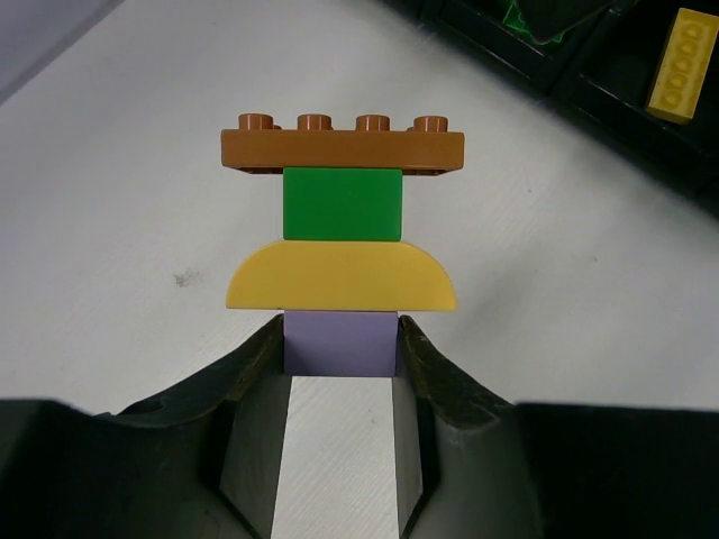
> Farther one, the yellow brick seen at (x=690, y=44) or the orange lego seen at (x=261, y=146)?
The yellow brick, I'd say.
> How far is the lilac brick seen at (x=328, y=343) from where the picture was taken? I need it in m.
0.122 m or so.
> How wide is the joined green brick seen at (x=333, y=204), for grasping purposes? I need it in m.
I'd say 0.019 m.
> Please, the length of the joined green brick seen at (x=333, y=204)? I need it in m.
I make the joined green brick seen at (x=333, y=204) about 0.031 m.
